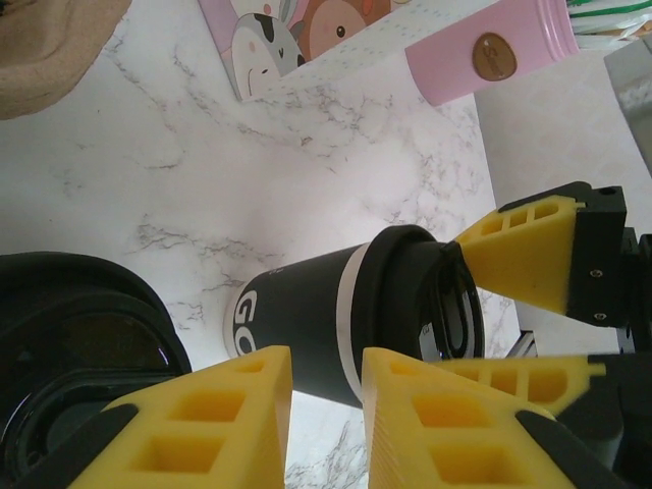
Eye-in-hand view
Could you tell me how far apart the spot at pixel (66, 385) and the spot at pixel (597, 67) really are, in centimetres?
About 71.1 centimetres
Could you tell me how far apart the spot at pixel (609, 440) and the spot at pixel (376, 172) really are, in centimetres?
About 30.3 centimetres
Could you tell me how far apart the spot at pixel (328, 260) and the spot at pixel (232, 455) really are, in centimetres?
About 13.4 centimetres
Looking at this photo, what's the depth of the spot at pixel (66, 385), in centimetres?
About 9.7 centimetres
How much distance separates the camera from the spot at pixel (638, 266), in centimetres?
About 15.8 centimetres
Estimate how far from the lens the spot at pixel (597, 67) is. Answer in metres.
About 0.564 metres
